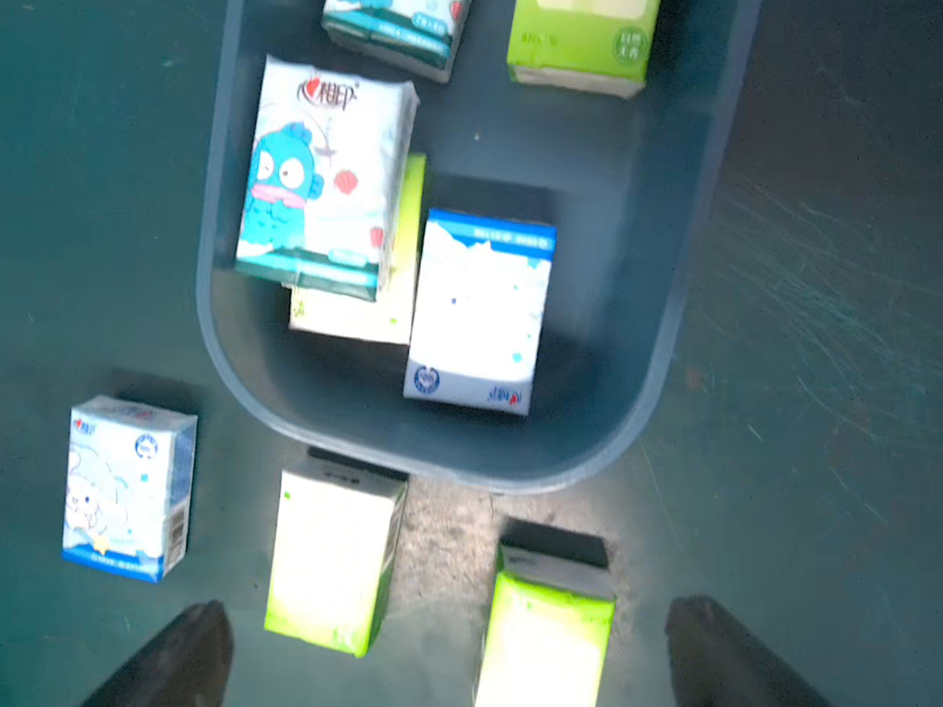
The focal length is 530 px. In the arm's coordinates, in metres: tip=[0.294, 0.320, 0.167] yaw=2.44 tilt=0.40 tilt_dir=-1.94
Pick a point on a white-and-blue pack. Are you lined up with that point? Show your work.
White-and-blue pack: pixel (480, 311)
Going straight down, the gripper lands at: (474, 479)
Error right in the image ~ 0.000 m
Error up in the image ~ 0.053 m
Image right, in the arm's axes = (cos(yaw), sin(yaw)) = (cos(2.44), sin(2.44)) = (-0.764, 0.645)
Image up, in the arm's axes = (-sin(yaw), cos(yaw)) = (-0.645, -0.764)
Move = error right * image right + error up * image up = 0.000 * (-0.764, 0.645) + 0.053 * (-0.645, -0.764) = (-0.034, -0.040) m
New position = tip + move = (0.294, 0.320) + (-0.034, -0.040) = (0.260, 0.280) m
Distance to move = sqrt((-0.034)**2 + (-0.040)**2) = 0.052 m
Lined up (within 0.02 m)? 0.052 >= 0.02, so no
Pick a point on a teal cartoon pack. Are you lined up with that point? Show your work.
Teal cartoon pack: pixel (321, 180)
Going straight down, the gripper lands at: (474, 479)
Error right in the image ~ -0.056 m
Error up in the image ~ 0.098 m
Image right, in the arm's axes = (cos(yaw), sin(yaw)) = (cos(2.44), sin(2.44)) = (-0.764, 0.645)
Image up, in the arm's axes = (-sin(yaw), cos(yaw)) = (-0.645, -0.764)
Move = error right * image right + error up * image up = -0.056 * (-0.764, 0.645) + 0.098 * (-0.645, -0.764) = (-0.020, -0.111) m
New position = tip + move = (0.294, 0.320) + (-0.020, -0.111) = (0.274, 0.209) m
Distance to move = sqrt((-0.020)**2 + (-0.111)**2) = 0.113 m
Lined up (within 0.02 m)? 0.113 >= 0.02, so no
